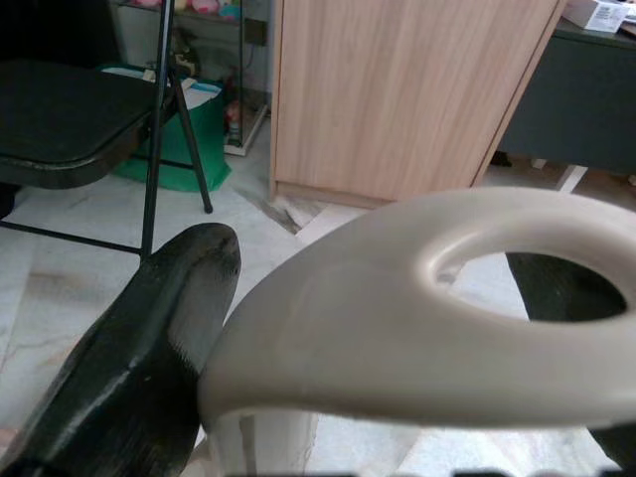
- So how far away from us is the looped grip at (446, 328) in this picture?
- 6.5 centimetres
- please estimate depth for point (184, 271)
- 7.4 centimetres
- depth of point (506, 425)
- 6.0 centimetres
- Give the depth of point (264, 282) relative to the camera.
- 8.6 centimetres
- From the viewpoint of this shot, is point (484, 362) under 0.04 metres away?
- No
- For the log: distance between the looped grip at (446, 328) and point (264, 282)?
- 3.9 centimetres
